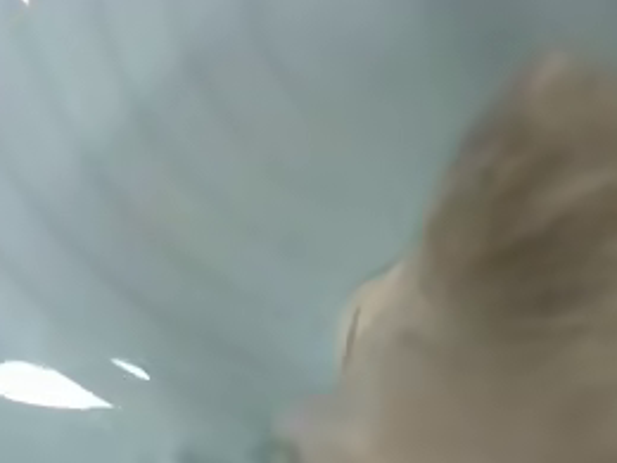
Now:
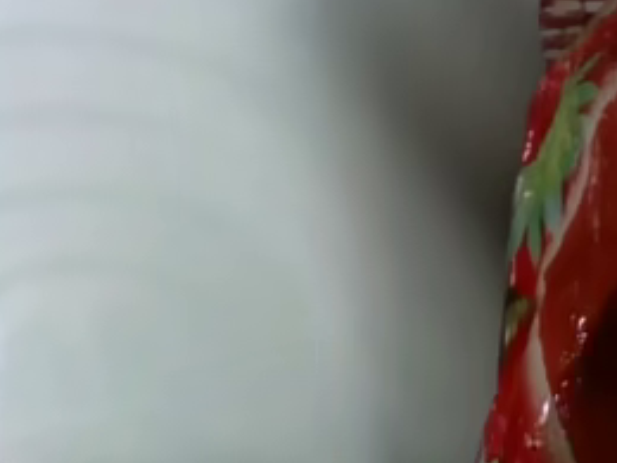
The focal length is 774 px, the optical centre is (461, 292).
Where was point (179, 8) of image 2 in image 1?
out of view
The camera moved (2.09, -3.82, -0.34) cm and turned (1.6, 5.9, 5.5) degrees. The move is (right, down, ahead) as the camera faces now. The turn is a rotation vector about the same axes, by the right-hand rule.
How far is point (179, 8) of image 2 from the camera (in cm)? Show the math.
Same point in image 1: out of view, so can't triangulate
Estimated depth ≈ 7.3 cm
